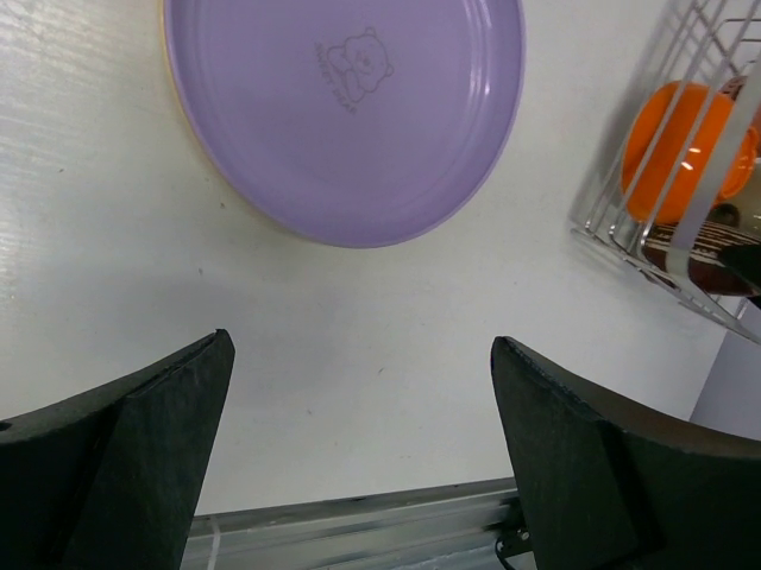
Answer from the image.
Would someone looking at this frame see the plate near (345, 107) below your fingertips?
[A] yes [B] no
[B] no
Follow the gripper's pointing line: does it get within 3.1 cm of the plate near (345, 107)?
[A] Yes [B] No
[A] Yes
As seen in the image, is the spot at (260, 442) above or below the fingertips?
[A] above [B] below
[B] below
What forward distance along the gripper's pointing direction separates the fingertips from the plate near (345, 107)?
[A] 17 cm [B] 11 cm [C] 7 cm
[A] 17 cm
